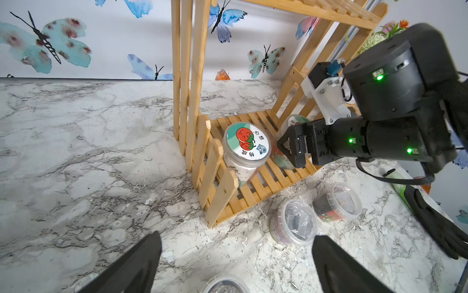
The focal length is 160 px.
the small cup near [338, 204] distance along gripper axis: 6.7 inches
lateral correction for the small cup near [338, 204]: right
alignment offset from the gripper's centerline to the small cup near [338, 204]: right 7.6 inches, then down 5.5 inches
